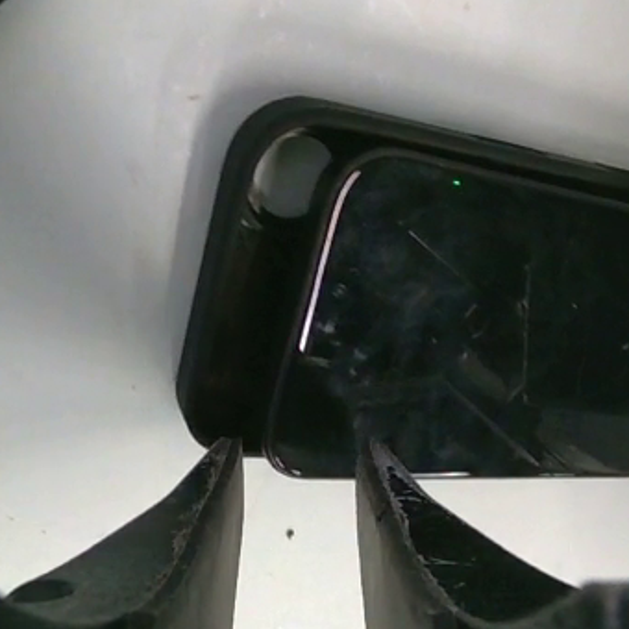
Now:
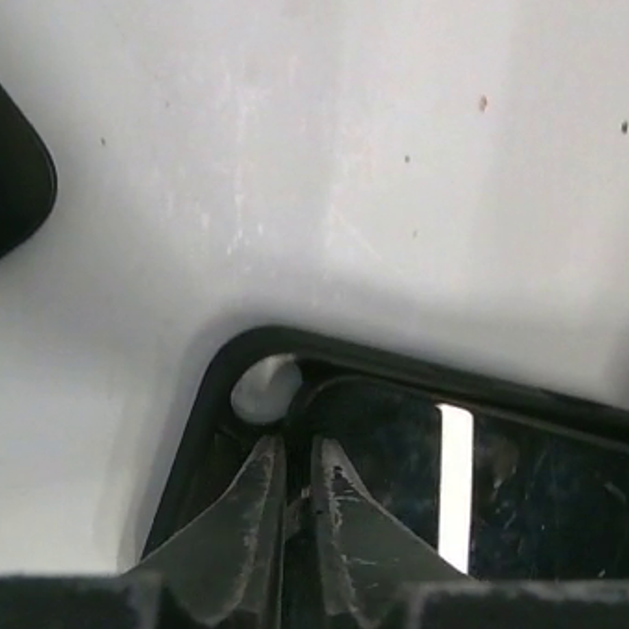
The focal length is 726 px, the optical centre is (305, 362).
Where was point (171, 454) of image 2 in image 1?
[199, 252]
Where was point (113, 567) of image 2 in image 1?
[140, 377]
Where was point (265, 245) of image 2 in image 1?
[301, 5]
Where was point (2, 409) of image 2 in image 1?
[15, 192]
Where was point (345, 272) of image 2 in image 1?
[387, 45]
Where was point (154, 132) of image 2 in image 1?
out of view
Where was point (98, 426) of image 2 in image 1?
[121, 216]
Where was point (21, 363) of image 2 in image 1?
[33, 137]
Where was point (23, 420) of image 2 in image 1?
[38, 206]
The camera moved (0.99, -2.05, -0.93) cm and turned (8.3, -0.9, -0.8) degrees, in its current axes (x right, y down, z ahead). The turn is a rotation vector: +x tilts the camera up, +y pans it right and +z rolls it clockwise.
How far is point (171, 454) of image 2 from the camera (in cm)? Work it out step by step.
Same point in image 1: (199, 252)
Lens distortion: small
Corrected for the turn = (199, 252) rotated by (-8.3, 0.9, 0.8) degrees = (213, 357)
Parallax in y = 357 − 454 = -97 px
Pixels from centre = 357 − 362 = -5 px
Depth = (focal length × move down − pixels from centre × move ahead) / parallax = (726 × (-2.05) − (-5) × (-0.93)) / (-97) = (-1488.3 − 4.65) / (-97) = -1492.95 / (-97) = 15.4 cm
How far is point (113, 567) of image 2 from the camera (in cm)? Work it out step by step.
Same point in image 1: (140, 377)
Lens distortion: small
Corrected for the turn = (140, 377) rotated by (-8.3, 0.9, 0.8) degrees = (149, 481)
Parallax in y = 481 − 567 = -86 px
Pixels from centre = 481 − 362 = 119 px
Depth = (focal length × move down − pixels from centre × move ahead) / parallax = (726 × (-2.05) − 119 × (-0.93)) / (-86) = (-1488.3 − (-110.67)) / (-86) = -1377.63 / (-86) = 16.0 cm
